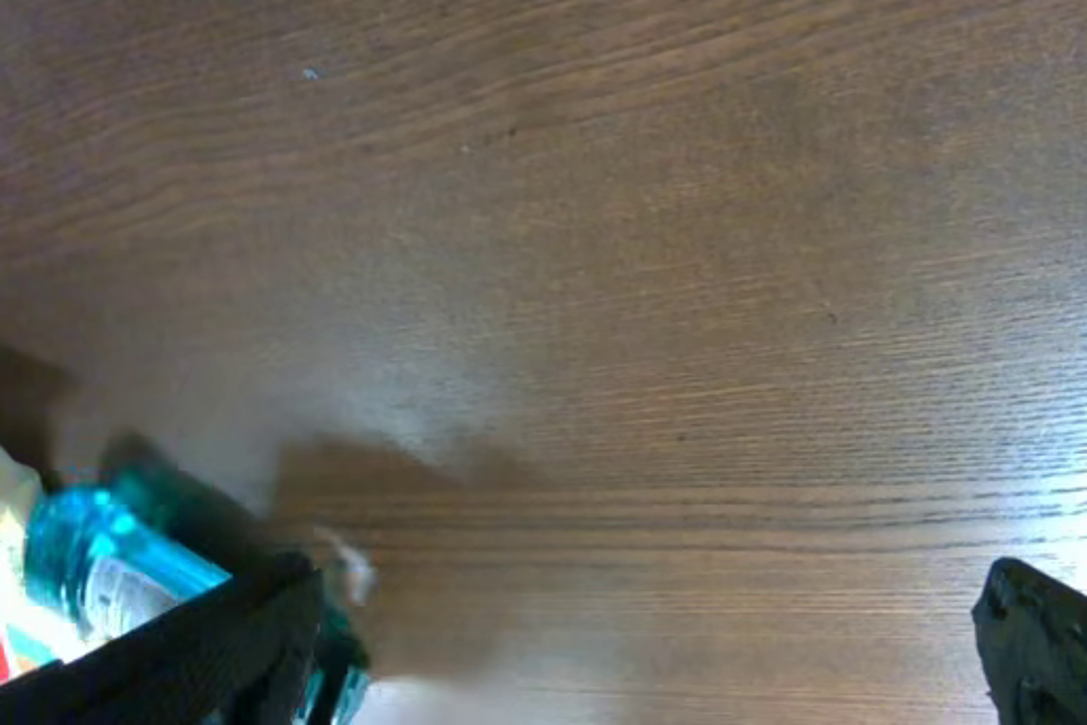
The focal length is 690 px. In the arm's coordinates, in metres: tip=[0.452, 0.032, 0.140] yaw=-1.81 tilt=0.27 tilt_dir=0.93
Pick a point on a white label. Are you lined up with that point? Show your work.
White label: pixel (128, 598)
Spot straight below the gripper: (755, 311)
Error right in the image ~ -0.272 m
Error up in the image ~ -0.148 m
Image right, in the arm's axes = (cos(yaw), sin(yaw)) = (cos(-1.81), sin(-1.81)) = (-0.237, -0.972)
Image up, in the arm's axes = (-sin(yaw), cos(yaw)) = (0.972, -0.237)
Move = error right * image right + error up * image up = -0.272 * (-0.237, -0.972) + (-0.148) * (0.972, -0.237) = (-0.079, 0.299) m
Goal = tip + move = (0.452, 0.032) + (-0.079, 0.299) = (0.373, 0.331) m
Distance to move = sqrt((-0.079)**2 + 0.299**2) = 0.309 m
Lined up (within 0.02 m)? 0.309 >= 0.02, so no
